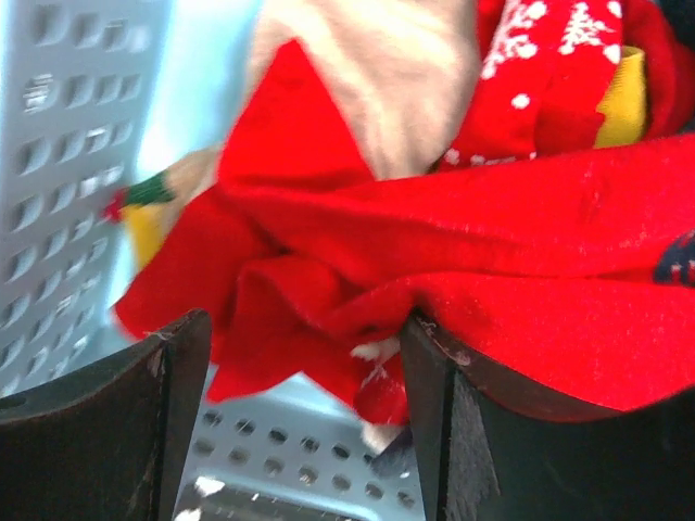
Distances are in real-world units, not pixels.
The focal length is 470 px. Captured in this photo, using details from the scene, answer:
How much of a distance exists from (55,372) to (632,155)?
0.628 feet

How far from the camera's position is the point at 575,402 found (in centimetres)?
7.6

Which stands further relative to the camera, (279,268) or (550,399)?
(279,268)

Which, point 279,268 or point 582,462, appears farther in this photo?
point 279,268

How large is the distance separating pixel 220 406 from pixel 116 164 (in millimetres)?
110

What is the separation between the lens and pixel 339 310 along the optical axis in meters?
0.132

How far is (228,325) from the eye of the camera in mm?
150

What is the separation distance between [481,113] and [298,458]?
15.2 cm

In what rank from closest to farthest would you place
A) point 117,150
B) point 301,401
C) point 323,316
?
point 323,316 → point 117,150 → point 301,401

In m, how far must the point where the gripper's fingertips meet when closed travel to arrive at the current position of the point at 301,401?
0.088

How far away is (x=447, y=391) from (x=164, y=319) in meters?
0.104

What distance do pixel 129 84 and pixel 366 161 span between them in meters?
0.079

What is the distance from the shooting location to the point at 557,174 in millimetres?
107

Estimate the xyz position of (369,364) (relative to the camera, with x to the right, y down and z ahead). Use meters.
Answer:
(0.007, 0.033, 0.150)

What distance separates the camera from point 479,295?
0.371ft

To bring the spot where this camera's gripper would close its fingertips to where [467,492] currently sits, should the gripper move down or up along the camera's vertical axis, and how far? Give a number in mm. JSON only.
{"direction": "down", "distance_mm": 22}

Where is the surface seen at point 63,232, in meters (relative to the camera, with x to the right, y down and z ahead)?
(-0.085, -0.008, 0.137)

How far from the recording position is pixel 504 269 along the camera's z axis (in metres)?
0.114

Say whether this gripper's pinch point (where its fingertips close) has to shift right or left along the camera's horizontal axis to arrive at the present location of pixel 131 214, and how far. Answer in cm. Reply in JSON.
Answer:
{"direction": "left", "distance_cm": 6.0}

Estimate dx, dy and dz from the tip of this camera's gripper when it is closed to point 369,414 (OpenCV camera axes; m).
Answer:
(0.021, 0.032, 0.006)

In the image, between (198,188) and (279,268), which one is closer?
(279,268)

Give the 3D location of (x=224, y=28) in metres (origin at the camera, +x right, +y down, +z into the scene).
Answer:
(-0.042, -0.078, 0.157)

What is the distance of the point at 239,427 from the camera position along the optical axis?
0.200 metres

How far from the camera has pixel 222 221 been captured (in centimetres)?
14.3

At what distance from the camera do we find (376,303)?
126 mm

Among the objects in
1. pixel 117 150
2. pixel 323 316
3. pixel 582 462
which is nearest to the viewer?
pixel 582 462

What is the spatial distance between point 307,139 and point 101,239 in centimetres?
8.7
